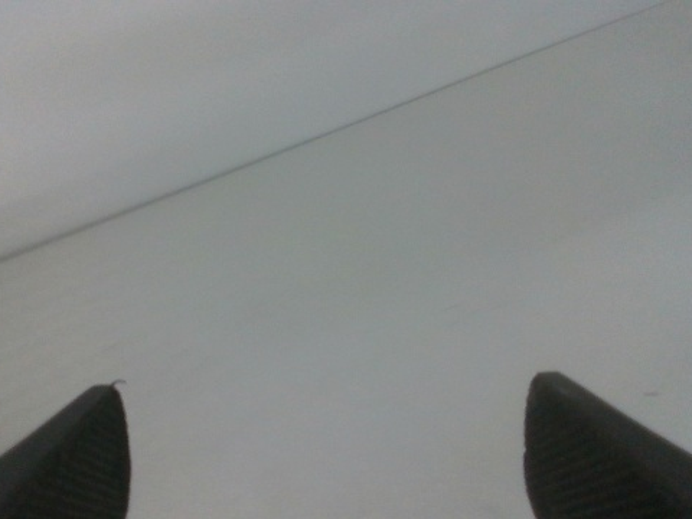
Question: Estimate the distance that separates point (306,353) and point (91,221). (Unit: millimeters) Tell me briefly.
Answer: A straight line from point (306,353) to point (91,221) would be 226 mm long.

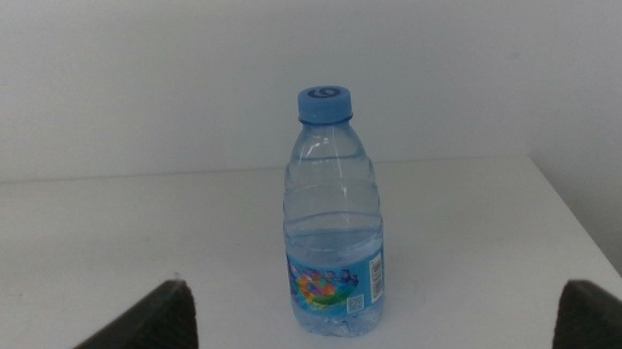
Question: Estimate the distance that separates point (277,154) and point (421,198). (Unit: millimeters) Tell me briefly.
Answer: A straight line from point (277,154) to point (421,198) would be 178 mm long.

